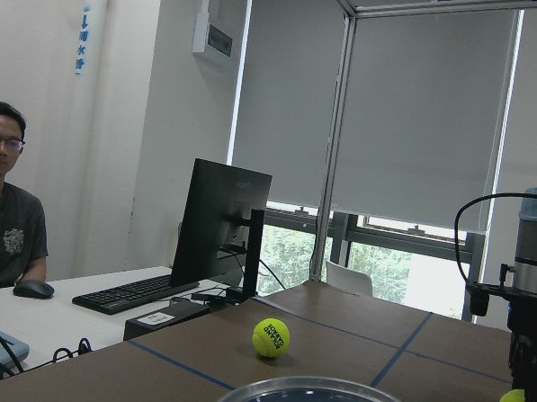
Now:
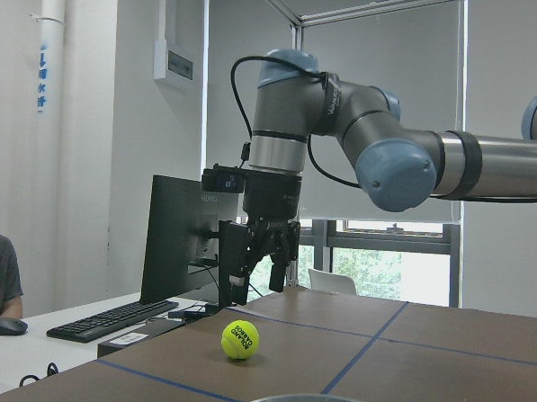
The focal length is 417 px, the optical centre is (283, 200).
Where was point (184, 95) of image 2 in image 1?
[221, 72]
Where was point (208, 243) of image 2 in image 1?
[237, 229]
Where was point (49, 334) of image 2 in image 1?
[75, 301]
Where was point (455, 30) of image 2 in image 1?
[507, 34]
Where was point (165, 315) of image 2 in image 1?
[188, 295]
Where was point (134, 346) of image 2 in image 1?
[164, 330]
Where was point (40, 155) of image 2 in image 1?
[74, 117]
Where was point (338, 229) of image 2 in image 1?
[359, 224]
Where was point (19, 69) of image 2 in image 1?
[60, 29]
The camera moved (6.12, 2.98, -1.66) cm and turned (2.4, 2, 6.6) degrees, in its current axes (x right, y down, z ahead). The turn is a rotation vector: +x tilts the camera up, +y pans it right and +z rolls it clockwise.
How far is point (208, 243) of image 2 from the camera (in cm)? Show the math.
Same point in image 1: (237, 229)
Lens distortion: small
Without the rotation = (237, 229) rotated by (-2.4, -2, -6.6) degrees = (227, 253)
Shift in x = 227 - 208 = 19 px
Pixels from centre = 227 - 283 = -56 px
Depth = (focal length * move right - pixels from centre * move ahead) / shift = (417 * 6.12 - (-56) * (-1.66)) / 19 = (2552.04 - 92.96) / 19 = 2459.08 / 19 = 129.4 cm
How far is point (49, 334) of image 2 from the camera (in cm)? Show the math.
Same point in image 1: (75, 301)
Lens distortion: small
Without the rotation = (75, 301) rotated by (-2.4, -2, -6.6) degrees = (68, 347)
Shift in x = 68 - 49 = 19 px
Pixels from centre = 68 - 283 = -215 px
Depth = (focal length * move right - pixels from centre * move ahead) / shift = (417 * 6.12 - (-215) * (-1.66)) / 19 = (2552.04 - 356.9) / 19 = 2195.14 / 19 = 115.5 cm
